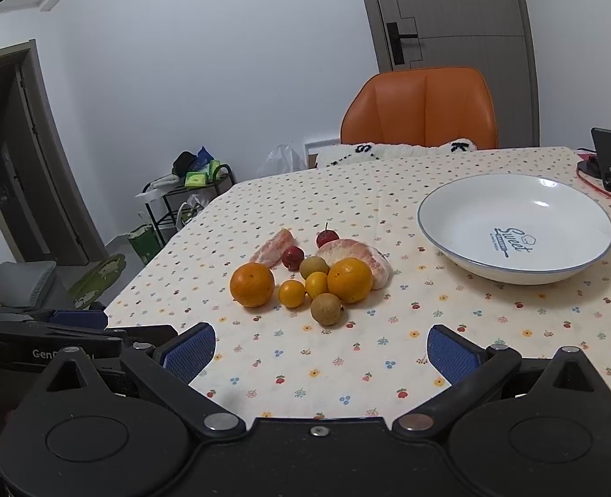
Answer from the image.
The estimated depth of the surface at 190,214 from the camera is one hundred eighty-nine centimetres.
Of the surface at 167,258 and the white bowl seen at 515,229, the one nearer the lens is the white bowl seen at 515,229.
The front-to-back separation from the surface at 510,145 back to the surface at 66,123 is fifty-four centimetres.
